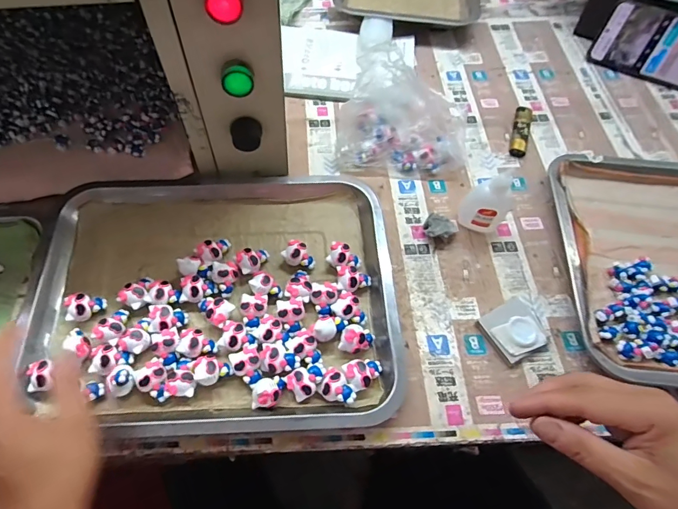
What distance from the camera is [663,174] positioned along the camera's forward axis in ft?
1.640

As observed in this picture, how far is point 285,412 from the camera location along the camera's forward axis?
352 mm

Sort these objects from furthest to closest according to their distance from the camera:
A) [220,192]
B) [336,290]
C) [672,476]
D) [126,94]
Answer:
[126,94], [220,192], [336,290], [672,476]

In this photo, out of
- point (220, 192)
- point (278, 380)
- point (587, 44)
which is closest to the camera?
point (278, 380)

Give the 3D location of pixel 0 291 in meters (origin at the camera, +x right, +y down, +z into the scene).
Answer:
(-0.346, 0.038, 0.391)

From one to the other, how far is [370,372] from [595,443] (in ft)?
0.541

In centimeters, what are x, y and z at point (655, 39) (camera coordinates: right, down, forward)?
(39.0, -26.7, 54.3)

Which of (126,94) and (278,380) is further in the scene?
(126,94)

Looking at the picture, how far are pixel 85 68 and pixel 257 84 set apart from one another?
0.294 metres

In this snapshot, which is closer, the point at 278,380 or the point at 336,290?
the point at 278,380

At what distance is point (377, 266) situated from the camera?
42.3cm

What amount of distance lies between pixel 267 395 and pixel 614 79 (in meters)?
0.588

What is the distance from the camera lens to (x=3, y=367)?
25.1 cm

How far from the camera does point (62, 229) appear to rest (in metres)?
0.401

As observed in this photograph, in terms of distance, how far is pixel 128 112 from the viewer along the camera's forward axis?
48.4 centimetres

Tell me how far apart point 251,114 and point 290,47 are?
0.239 metres

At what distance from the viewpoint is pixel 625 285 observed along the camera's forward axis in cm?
42.9

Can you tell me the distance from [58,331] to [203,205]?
0.617 ft

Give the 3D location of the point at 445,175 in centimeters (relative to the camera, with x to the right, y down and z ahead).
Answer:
(12.3, -9.3, 49.5)

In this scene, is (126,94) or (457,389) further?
(126,94)

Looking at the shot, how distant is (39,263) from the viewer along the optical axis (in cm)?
38.0

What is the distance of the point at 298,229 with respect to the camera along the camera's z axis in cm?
44.8

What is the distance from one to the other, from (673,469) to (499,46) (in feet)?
1.808
